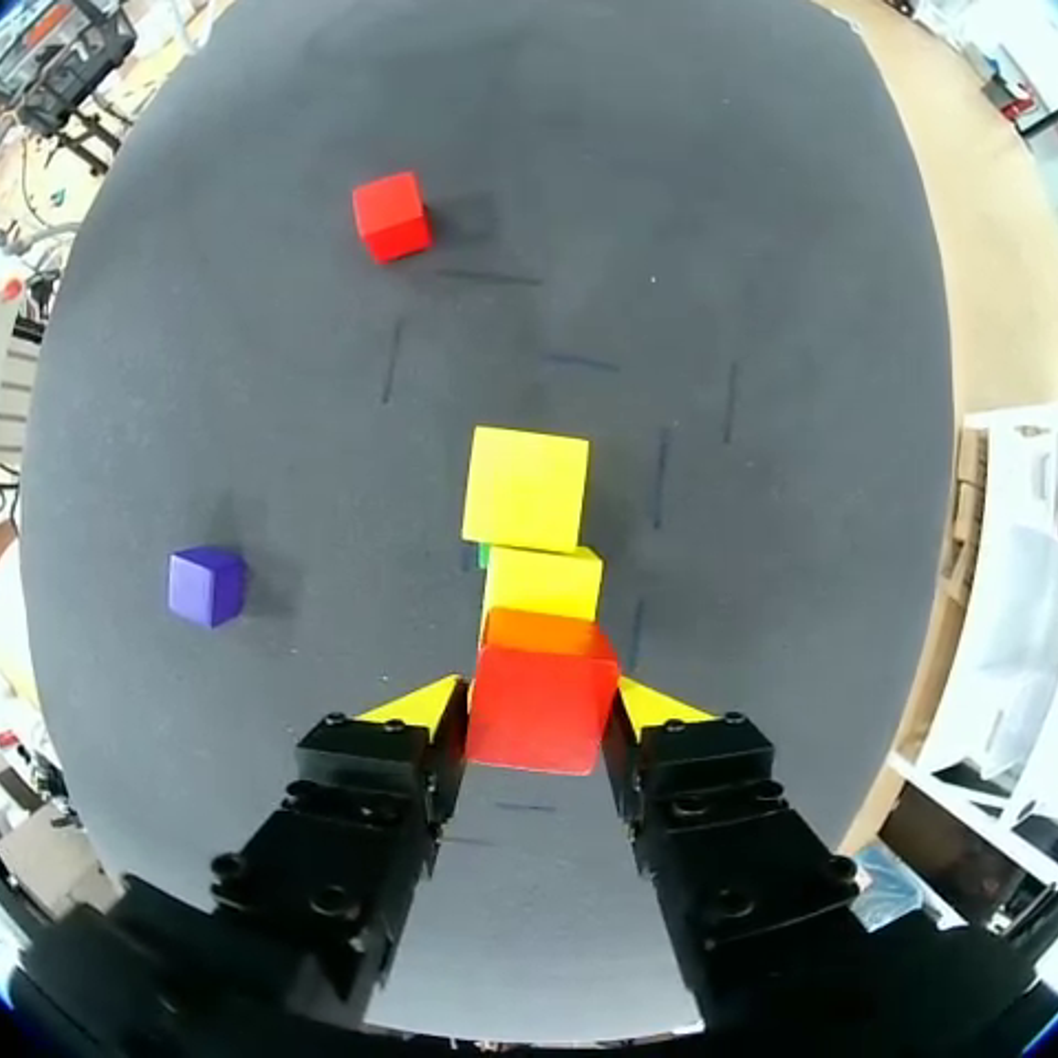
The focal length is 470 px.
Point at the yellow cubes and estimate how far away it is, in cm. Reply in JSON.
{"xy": [527, 488], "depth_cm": 11.9}
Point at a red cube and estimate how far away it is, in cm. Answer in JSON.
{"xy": [532, 686], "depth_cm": 8.8}
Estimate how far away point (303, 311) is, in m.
0.194
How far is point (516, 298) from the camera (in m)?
0.200
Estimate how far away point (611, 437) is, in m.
0.206
